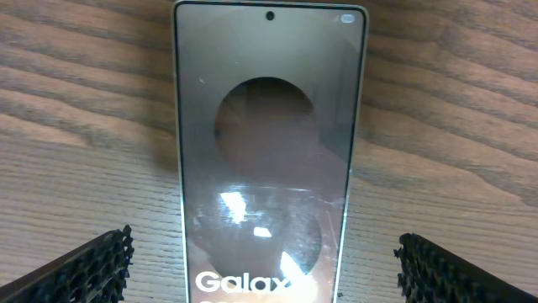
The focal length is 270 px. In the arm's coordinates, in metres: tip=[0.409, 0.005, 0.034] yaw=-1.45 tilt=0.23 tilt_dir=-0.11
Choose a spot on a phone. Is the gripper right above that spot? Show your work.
Phone: at (269, 143)
Going straight down, the gripper lands at: (265, 208)
Error right in the picture ~ 0.002 m
Error up in the picture ~ 0.031 m
Picture right, in the arm's axes = (cos(yaw), sin(yaw)) = (cos(-1.45), sin(-1.45)) = (0.121, -0.993)
Picture up, in the arm's axes = (-sin(yaw), cos(yaw)) = (0.993, 0.121)
Move = error right * picture right + error up * picture up = 0.002 * (0.121, -0.993) + 0.031 * (0.993, 0.121) = (0.031, 0.002) m
Goal = tip + move = (0.409, 0.005) + (0.031, 0.002) = (0.440, 0.007) m
Length of the move = sqrt(0.031**2 + 0.002**2) = 0.031 m
Lined up (within 0.02 m)? 0.031 >= 0.02, so no
